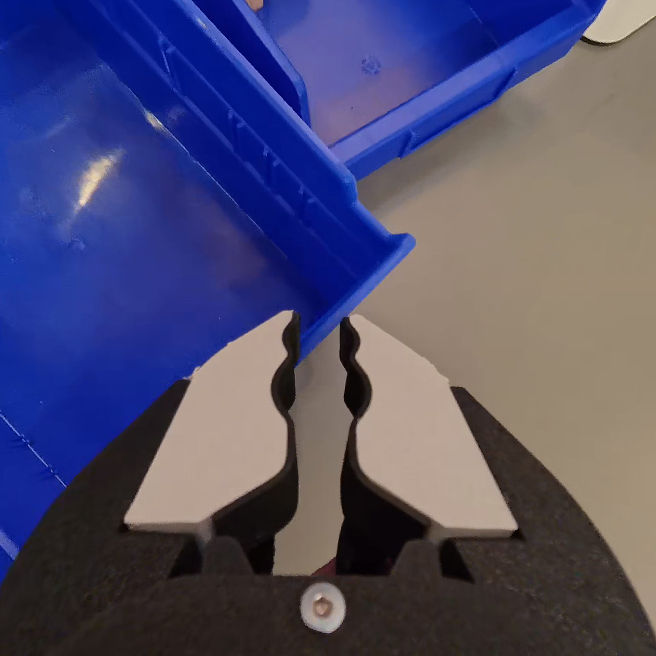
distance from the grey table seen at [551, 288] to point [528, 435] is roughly 4 inches
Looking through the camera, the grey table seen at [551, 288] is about 10 inches away.
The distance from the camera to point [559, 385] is 10 inches.
